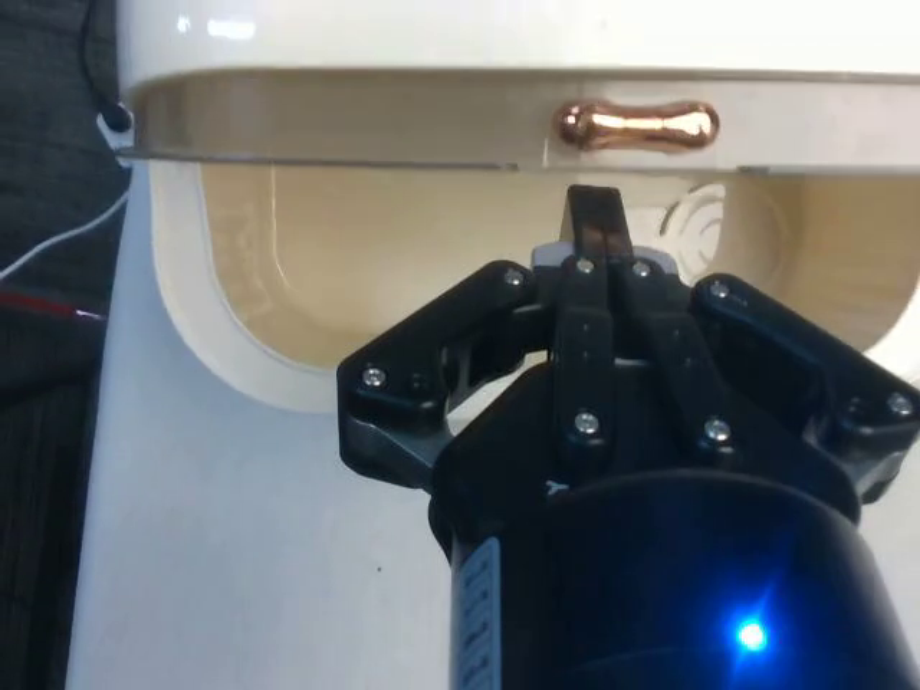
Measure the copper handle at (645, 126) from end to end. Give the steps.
Real size ≈ 4.7 cm
Endpoints: (552, 126), (719, 126)
Size in pixels = 719 - 552 = 167 px
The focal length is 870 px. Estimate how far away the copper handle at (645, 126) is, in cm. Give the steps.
Depth = focal length × real size / size in pixels = 870 × 4.7 / 167 = 24.5 cm
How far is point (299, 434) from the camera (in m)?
0.523
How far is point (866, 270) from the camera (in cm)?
42.4
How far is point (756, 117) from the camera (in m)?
0.247
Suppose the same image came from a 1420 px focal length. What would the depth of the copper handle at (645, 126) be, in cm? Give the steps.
Depth = focal length × real size / size in pixels = 1420 × 4.7 / 167 = 40.0 cm
